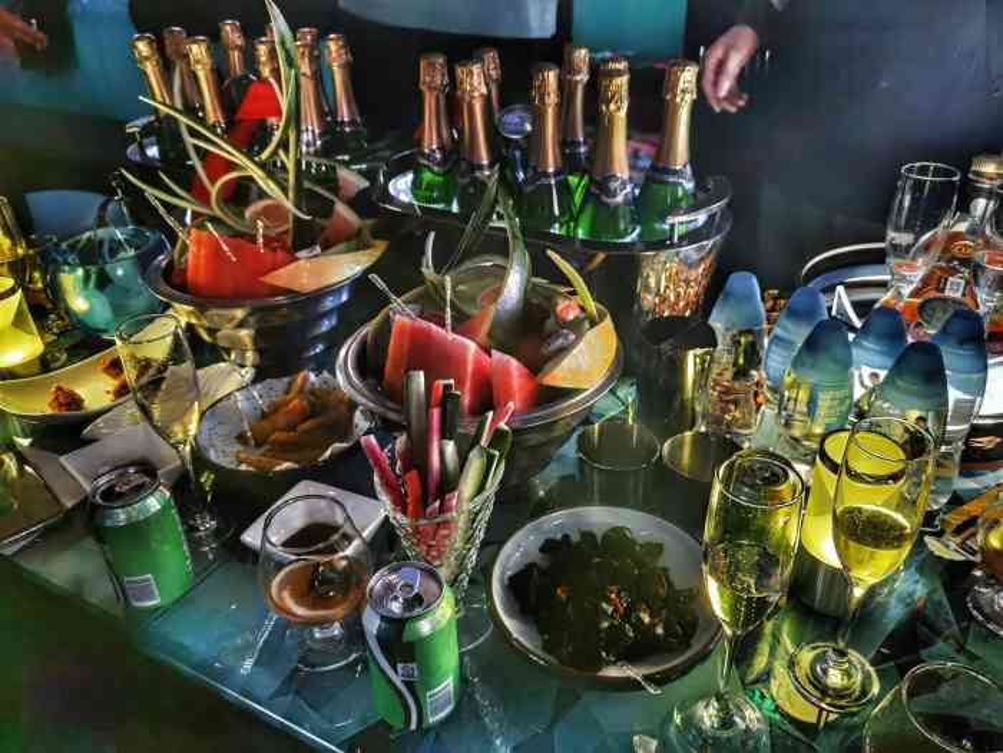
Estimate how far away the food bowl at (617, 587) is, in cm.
65.6
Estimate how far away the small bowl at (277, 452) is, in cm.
87.3
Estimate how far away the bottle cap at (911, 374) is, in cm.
70.8
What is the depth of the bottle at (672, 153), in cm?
100.6
